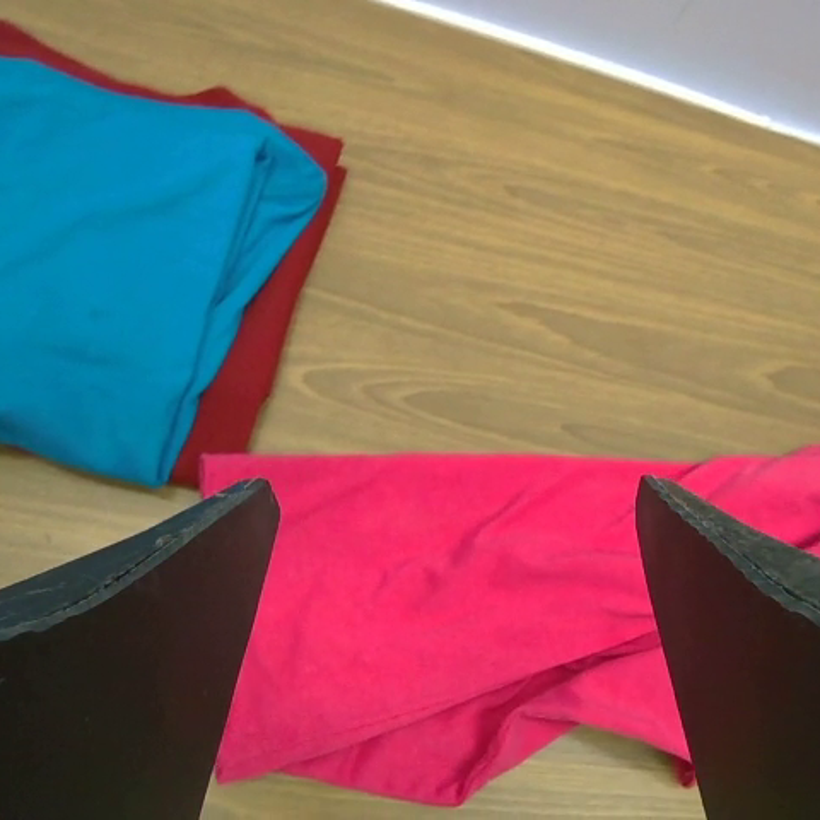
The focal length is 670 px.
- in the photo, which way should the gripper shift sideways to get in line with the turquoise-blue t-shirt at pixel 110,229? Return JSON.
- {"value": "left"}
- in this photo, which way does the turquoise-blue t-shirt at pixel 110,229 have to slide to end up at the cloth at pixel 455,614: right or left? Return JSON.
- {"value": "right"}
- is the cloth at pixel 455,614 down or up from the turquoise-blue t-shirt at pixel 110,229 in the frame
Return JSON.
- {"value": "down"}
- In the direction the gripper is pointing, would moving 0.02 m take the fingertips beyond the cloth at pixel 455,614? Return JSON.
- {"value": false}
